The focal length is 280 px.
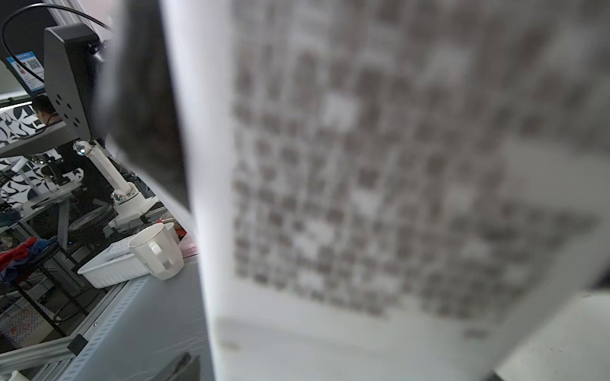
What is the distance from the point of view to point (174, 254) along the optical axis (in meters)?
0.700

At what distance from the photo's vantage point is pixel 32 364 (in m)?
0.622

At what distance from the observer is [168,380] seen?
78 millimetres

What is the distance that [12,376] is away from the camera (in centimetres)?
59.3

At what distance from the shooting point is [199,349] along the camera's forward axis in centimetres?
47.6

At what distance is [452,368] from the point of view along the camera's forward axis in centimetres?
6.4

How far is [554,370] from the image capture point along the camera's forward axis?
262mm

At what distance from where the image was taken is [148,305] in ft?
2.108

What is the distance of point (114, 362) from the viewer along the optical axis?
1.743ft

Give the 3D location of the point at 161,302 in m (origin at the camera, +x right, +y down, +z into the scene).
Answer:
(-0.307, 0.228, 0.635)
